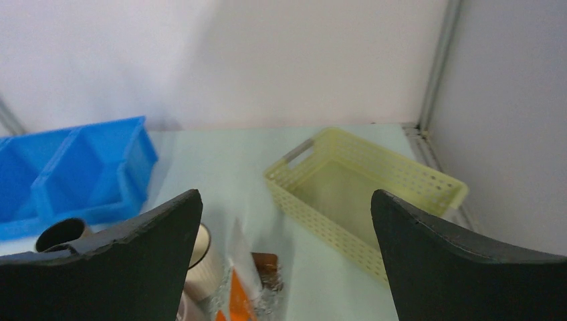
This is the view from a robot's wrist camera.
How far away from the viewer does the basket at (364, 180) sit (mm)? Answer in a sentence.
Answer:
The distance between the lens and the basket at (364, 180) is 592 millimetres.
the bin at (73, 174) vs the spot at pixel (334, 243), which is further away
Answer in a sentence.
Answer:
Of the bin at (73, 174) and the spot at pixel (334, 243), the more distant from the viewpoint is the bin at (73, 174).
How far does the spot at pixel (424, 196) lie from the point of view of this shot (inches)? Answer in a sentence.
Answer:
Along the camera's viewing axis, the spot at pixel (424, 196) is 20.9 inches out.
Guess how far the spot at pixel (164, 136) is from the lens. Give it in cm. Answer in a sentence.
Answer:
Relative to the camera, the spot at pixel (164, 136) sits at a depth of 78.6 centimetres.
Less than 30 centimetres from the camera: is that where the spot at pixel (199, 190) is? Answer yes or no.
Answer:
No.
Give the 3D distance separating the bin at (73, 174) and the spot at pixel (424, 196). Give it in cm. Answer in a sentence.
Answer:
A straight line from the bin at (73, 174) to the spot at pixel (424, 196) would be 70.8 centimetres long.
